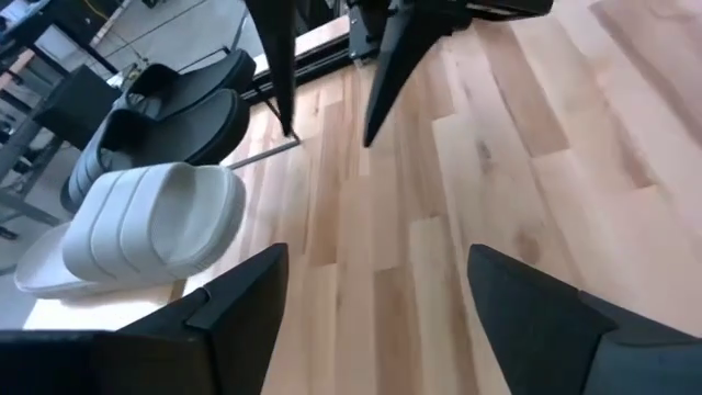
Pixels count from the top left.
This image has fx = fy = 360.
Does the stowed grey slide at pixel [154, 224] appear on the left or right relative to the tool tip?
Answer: left
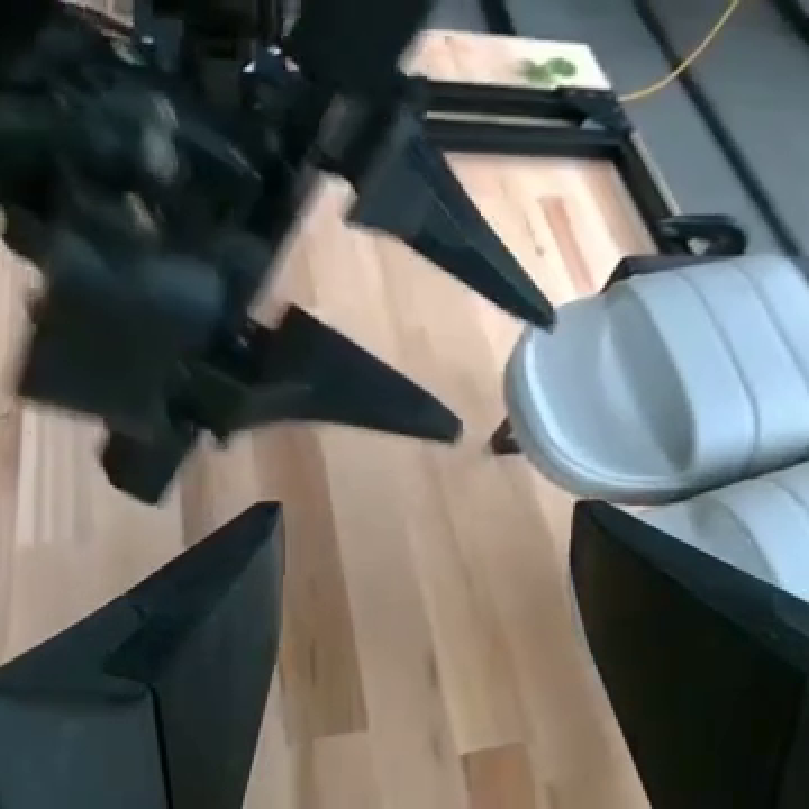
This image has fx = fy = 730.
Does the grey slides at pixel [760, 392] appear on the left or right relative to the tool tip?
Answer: right
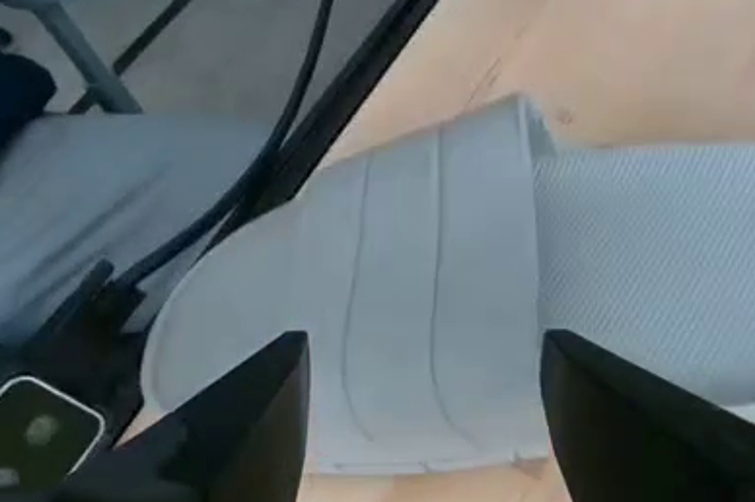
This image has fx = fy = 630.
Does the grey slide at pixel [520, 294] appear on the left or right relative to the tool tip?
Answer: right
